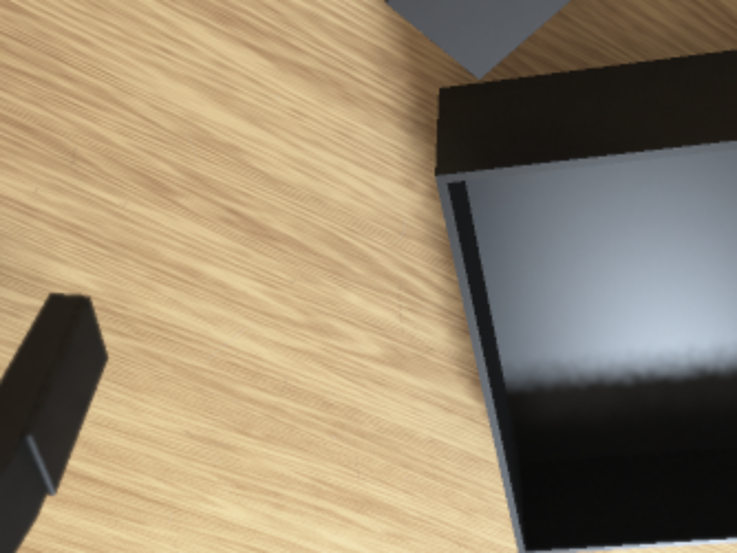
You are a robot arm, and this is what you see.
Is pixel (574, 358) found on the right side of the jaws from the camera's view?
[A] No
[B] Yes
Answer: B
Current distance from fingertips to pixel (329, 153)?
[A] 12.7 inches
[B] 7.6 inches
Answer: B
How far does the hand have to reach forward to get level with pixel (574, 358)?
[A] 21.6 inches
[B] 11.6 inches
[C] 40.3 inches
[D] 6.2 inches
Answer: D
